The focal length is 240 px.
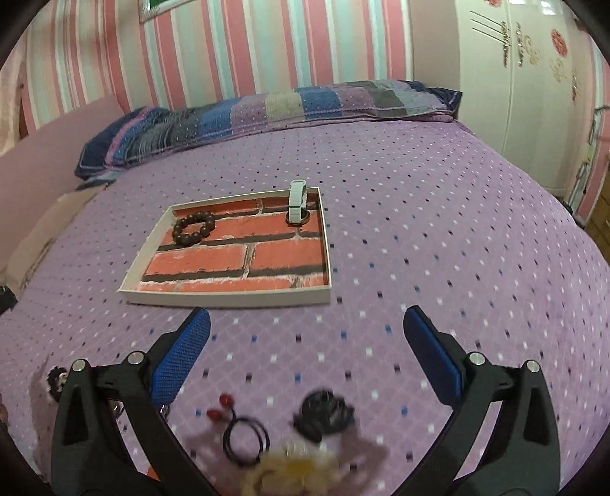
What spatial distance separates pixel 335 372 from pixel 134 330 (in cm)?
29.3

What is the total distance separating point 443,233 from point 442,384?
355 mm

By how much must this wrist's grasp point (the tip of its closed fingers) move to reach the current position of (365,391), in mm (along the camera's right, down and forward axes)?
(61, 114, 70)

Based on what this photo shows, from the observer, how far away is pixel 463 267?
29.6 centimetres

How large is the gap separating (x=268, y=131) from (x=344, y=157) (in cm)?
46.9

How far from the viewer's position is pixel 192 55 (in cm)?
111.4

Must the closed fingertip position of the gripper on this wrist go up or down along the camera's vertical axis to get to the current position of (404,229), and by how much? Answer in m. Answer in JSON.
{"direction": "up", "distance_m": 0.059}

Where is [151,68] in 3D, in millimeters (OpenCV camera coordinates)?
(-1150, -1310, 1112)

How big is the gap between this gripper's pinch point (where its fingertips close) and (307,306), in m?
0.17

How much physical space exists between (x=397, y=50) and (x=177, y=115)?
1.53 m

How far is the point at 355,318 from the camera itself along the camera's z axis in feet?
0.88

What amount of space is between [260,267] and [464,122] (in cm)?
126.2

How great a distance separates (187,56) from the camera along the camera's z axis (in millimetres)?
1114

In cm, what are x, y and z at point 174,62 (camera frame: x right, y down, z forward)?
(-93.5, -130.3, 112.3)

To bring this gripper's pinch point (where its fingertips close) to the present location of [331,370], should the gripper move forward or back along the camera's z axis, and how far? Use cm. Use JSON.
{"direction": "forward", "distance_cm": 9.4}

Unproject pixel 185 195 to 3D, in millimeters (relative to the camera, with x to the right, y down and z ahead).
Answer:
(-321, -129, 572)

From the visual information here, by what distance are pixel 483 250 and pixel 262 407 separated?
15.46 inches

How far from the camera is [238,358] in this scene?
24.1cm

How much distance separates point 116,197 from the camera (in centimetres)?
67.3

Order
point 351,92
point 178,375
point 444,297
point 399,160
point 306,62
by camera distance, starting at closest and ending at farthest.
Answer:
1. point 178,375
2. point 444,297
3. point 399,160
4. point 351,92
5. point 306,62

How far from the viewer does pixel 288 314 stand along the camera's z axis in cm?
28.5

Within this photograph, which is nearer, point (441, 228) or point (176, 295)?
point (176, 295)

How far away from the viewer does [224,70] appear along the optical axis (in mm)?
1231

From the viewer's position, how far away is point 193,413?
0.606ft

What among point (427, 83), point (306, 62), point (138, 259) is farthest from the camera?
point (306, 62)

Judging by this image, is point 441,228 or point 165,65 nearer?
point 441,228
